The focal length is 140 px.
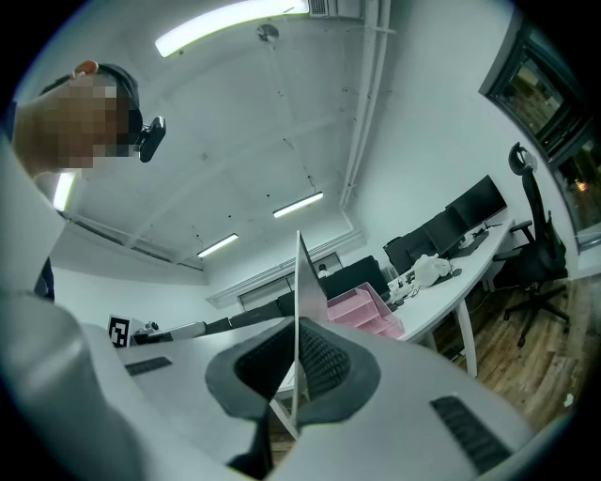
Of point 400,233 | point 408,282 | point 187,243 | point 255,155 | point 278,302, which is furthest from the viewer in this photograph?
point 187,243

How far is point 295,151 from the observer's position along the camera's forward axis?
2.421 m

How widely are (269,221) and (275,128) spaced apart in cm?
245.7

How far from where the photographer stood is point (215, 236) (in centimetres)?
349.5

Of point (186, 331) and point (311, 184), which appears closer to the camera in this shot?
point (186, 331)

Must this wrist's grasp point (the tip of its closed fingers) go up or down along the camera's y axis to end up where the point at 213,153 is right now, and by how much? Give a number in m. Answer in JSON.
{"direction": "up", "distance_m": 1.463}

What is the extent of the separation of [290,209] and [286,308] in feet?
6.966

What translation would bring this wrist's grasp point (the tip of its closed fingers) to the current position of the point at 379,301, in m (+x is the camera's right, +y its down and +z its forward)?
(0.463, 0.275, 0.614)

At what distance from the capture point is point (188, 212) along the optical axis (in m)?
2.483

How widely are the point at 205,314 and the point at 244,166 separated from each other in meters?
4.010

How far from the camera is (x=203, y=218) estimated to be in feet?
9.270

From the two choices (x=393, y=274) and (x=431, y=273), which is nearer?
(x=431, y=273)

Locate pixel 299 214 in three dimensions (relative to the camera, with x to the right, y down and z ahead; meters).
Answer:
(-0.043, -0.903, 4.282)

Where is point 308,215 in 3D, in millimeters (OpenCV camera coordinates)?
(244, -869, 4255)

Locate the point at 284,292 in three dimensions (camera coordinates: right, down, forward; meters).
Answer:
(-0.504, 1.494, 4.208)

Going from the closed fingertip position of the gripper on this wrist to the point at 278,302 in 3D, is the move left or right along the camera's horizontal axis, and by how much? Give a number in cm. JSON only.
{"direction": "left", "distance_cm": 24.0}

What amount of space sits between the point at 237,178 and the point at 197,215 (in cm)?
124.3

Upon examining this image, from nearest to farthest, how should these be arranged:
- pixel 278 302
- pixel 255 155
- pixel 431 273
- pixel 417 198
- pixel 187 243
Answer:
1. pixel 431 273
2. pixel 278 302
3. pixel 417 198
4. pixel 255 155
5. pixel 187 243

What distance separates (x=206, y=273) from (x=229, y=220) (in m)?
2.334

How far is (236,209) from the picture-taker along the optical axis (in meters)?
3.079

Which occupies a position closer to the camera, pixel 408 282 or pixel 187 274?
pixel 408 282

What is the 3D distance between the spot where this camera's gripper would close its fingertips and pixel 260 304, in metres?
4.643

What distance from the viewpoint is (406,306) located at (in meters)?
0.780

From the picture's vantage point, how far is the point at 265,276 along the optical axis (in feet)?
13.089

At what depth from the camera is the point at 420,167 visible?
151.9cm

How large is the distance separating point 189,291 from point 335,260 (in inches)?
173.71

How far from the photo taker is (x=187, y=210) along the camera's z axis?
243.4 centimetres
